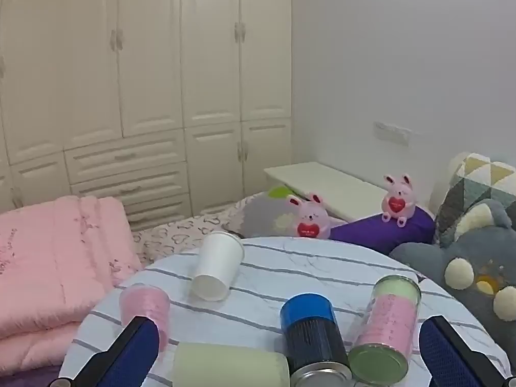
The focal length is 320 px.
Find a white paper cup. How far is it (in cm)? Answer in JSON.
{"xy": [217, 266], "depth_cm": 42.8}
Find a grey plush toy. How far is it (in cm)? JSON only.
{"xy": [499, 285], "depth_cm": 69.1}
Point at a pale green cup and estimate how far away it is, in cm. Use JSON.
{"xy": [229, 380], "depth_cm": 24.9}
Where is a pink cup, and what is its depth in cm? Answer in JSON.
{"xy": [144, 304], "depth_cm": 34.1}
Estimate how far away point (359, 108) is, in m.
1.584
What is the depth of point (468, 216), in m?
0.859
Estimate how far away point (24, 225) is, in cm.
96.9
